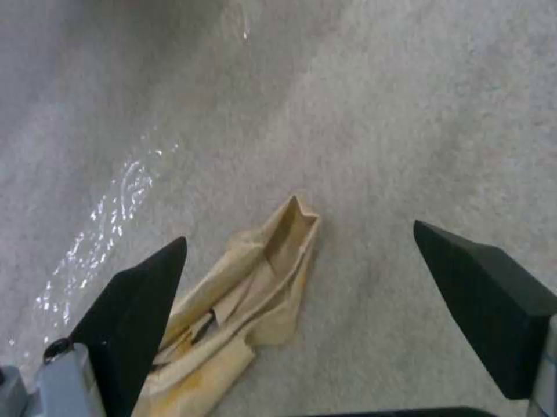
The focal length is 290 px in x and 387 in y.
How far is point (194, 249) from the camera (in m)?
0.265
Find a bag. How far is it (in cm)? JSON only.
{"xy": [250, 302], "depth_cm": 21.1}
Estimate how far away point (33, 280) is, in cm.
28.5
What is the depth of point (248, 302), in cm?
21.1
